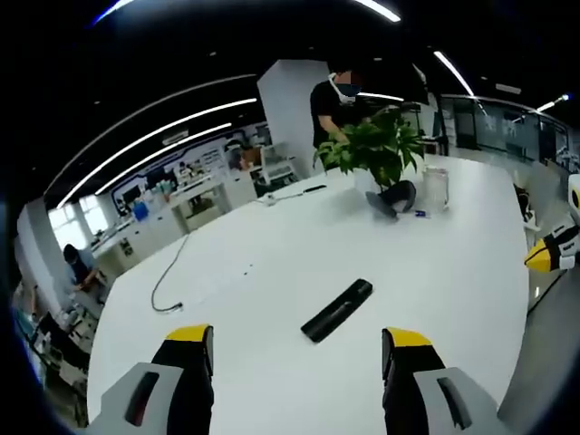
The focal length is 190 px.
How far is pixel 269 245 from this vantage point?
57.0 centimetres

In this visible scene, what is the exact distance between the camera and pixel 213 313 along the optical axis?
0.368 metres

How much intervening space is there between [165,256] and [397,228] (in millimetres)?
904

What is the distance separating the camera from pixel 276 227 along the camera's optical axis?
2.161 feet

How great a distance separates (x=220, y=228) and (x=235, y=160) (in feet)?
7.632

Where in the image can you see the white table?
(471,245)

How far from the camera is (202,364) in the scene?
6.1cm

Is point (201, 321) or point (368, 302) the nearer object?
point (368, 302)

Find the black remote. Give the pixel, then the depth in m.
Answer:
(336, 309), 0.305 m

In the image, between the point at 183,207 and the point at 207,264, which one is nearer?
the point at 207,264

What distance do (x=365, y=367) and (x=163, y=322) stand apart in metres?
0.467

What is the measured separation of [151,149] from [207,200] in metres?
2.344

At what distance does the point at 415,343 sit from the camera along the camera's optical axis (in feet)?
0.240

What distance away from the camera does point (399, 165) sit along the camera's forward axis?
20.69 inches

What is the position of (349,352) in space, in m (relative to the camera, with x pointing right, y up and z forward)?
(0.073, -0.178, 0.238)

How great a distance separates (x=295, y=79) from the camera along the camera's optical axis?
215.5cm

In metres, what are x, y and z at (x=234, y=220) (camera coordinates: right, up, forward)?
(-0.297, 0.049, 0.832)

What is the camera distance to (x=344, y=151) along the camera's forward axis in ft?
1.905

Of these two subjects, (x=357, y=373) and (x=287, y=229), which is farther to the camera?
(x=287, y=229)
